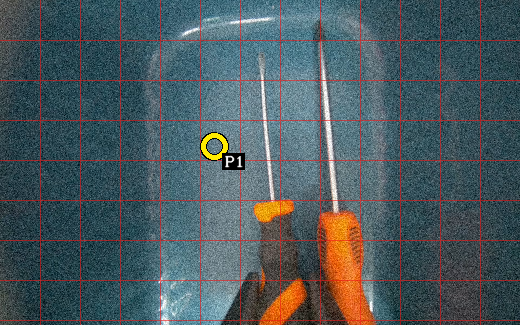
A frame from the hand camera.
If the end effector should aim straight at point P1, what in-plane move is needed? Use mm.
Left by 37 mm / up by 50 mm
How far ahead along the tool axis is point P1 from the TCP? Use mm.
45 mm
